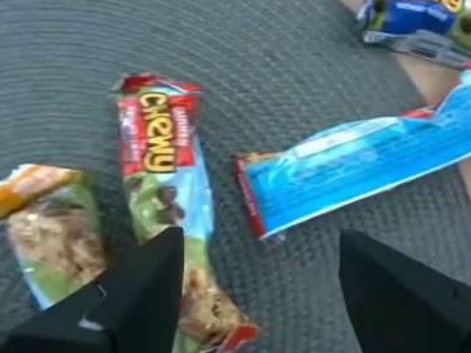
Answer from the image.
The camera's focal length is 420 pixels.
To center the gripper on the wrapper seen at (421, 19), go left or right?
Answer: Right for the wrapper seen at (421, 19).
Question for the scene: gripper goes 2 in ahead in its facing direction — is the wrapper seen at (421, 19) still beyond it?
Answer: Yes
